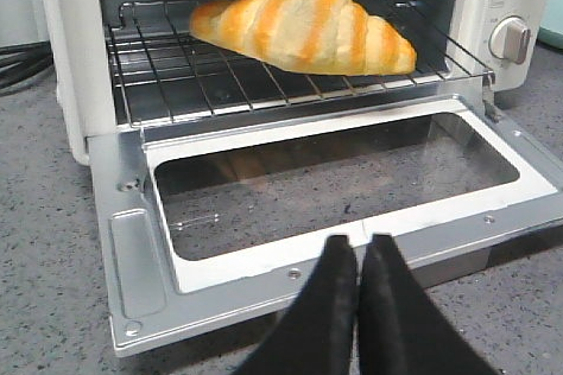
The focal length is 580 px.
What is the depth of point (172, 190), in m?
0.394
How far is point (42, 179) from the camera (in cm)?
40.1
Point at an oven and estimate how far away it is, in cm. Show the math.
Position in the image: (443, 176)
Opposite edges: (62, 105), (537, 25)
Span in pixels = sqrt((537 - 62)^2 + (105 - 25)^2) = 482 px
Real span: about 34.4 cm
Depth = focal length * real span / span in pixels = 580 * 34.4 / 482 = 41.4 cm
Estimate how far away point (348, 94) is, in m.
0.449
